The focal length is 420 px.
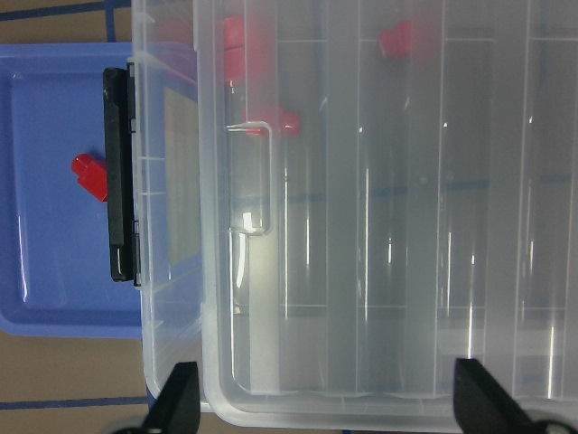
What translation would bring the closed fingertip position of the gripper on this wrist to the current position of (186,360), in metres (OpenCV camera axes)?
(-0.100, 0.061, 0.191)

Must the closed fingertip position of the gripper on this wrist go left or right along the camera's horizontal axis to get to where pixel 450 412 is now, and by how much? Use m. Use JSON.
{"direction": "right", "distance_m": 0.080}

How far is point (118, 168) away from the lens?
333mm

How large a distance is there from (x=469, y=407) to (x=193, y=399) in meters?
0.089

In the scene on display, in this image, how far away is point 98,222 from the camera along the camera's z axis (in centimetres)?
48.9

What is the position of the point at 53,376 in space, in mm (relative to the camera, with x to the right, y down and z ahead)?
(-291, 193, 511)

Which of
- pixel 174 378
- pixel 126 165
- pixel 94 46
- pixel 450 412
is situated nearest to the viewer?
pixel 174 378

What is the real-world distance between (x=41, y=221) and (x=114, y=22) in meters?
0.244

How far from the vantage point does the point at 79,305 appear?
0.499m

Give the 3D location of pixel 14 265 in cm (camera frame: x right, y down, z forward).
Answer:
(-32.6, 5.5, 49.2)

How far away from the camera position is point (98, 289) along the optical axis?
496 mm

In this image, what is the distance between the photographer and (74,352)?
0.506 m

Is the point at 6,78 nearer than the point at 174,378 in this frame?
No

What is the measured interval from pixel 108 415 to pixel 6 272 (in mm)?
210

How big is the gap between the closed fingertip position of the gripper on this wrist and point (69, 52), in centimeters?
45.1

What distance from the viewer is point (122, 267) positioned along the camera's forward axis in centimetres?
33.9

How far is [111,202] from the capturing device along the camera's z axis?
0.338 meters

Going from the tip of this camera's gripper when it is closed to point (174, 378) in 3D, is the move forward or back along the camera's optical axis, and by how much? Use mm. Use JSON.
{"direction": "back", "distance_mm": 29}

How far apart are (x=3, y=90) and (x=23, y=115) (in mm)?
32

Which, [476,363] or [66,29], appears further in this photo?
[66,29]

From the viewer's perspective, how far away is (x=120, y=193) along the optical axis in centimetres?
33.6

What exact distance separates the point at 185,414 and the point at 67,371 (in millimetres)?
467

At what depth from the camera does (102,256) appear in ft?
1.617

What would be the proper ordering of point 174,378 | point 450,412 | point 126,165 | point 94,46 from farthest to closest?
point 94,46, point 126,165, point 450,412, point 174,378

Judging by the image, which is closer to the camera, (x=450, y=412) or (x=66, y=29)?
(x=450, y=412)

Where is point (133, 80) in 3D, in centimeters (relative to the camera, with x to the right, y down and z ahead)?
(-11.7, -10.3, 31.1)

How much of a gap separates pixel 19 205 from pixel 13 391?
0.232 meters
